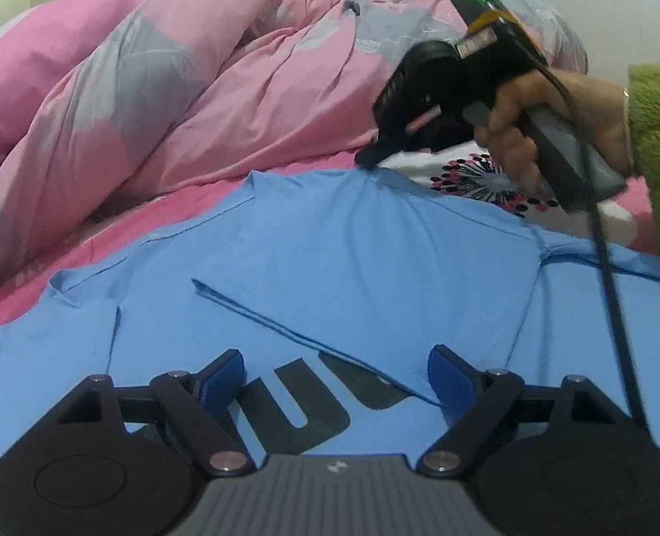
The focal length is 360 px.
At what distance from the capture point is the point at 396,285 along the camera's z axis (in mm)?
186

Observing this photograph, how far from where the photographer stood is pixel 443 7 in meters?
0.415

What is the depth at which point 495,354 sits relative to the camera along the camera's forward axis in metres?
0.137

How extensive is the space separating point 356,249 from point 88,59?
0.377 meters

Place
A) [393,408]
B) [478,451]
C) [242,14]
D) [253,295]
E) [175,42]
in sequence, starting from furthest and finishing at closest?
1. [242,14]
2. [175,42]
3. [253,295]
4. [393,408]
5. [478,451]

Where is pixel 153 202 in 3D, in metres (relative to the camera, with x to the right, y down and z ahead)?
(-0.208, -0.078, 0.389)

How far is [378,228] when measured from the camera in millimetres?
234

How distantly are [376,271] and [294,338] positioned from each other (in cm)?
6.0

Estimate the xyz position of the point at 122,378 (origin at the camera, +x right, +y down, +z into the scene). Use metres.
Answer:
(-0.106, 0.056, 0.157)

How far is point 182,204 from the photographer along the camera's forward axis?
344mm

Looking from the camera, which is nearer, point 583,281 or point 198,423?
point 198,423

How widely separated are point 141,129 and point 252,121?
129 millimetres

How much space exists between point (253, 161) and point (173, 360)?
0.868 feet

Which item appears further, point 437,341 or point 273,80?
point 273,80

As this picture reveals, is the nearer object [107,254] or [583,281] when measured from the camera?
[583,281]

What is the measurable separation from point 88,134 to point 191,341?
283 mm

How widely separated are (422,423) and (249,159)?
33.1 centimetres

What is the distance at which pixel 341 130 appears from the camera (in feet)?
1.242

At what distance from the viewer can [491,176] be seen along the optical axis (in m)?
0.292

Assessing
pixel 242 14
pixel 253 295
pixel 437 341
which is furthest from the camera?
pixel 242 14

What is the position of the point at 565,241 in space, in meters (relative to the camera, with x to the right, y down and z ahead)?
(0.142, -0.017, 0.187)

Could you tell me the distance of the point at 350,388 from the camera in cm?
13.9

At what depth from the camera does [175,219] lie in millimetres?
312
